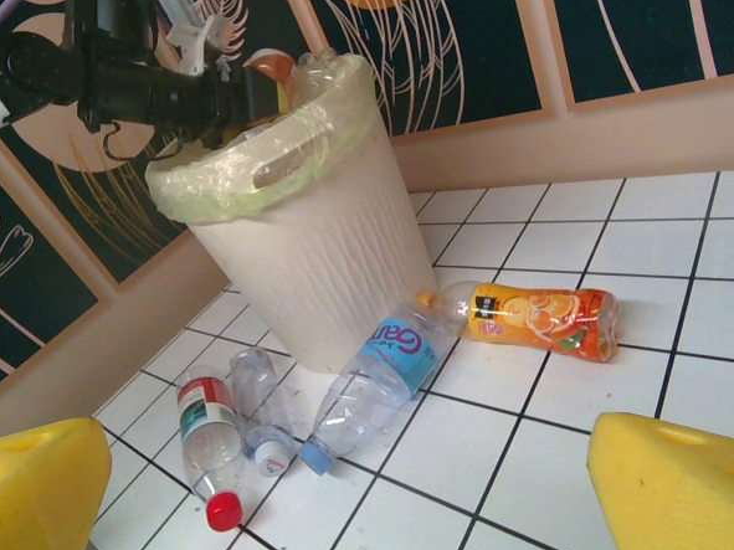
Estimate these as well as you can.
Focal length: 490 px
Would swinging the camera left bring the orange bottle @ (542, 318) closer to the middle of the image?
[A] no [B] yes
[A]
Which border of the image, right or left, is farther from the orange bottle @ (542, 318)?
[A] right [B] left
[B]
